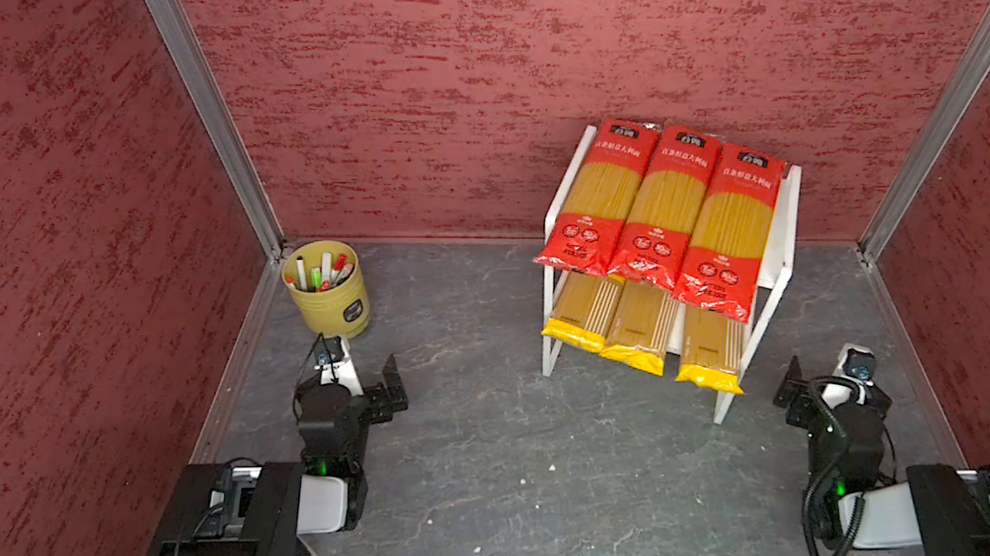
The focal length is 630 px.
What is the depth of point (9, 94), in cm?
66.0
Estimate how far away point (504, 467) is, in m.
0.938
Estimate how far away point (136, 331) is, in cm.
85.2
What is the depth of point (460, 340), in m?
1.089
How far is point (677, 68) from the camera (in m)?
0.971
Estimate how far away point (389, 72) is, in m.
0.984
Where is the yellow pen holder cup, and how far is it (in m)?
(325, 281), 1.028 m
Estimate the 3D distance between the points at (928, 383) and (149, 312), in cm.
125.6
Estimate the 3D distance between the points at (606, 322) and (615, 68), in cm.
40.0
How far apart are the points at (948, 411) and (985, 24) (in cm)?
61.0
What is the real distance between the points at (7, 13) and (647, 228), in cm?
72.4
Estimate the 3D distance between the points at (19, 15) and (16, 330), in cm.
33.5
